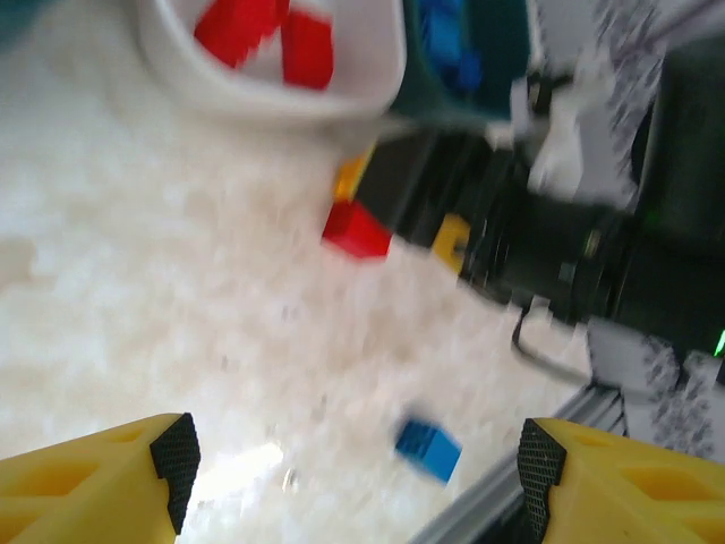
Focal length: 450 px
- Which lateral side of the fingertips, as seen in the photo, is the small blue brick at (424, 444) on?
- Right.
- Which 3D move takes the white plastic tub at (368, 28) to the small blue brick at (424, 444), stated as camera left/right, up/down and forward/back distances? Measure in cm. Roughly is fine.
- 4cm to the right, 31cm down and 3cm forward.
